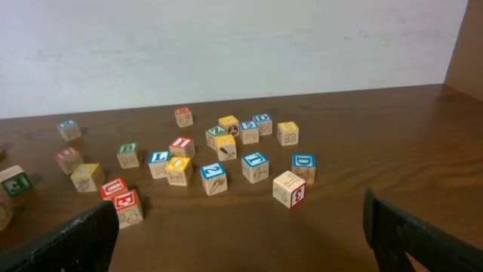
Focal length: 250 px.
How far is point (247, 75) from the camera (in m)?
0.59
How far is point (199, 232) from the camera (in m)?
0.29
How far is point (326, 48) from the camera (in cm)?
57.3
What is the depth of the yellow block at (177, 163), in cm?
36.2
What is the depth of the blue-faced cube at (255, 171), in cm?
36.7
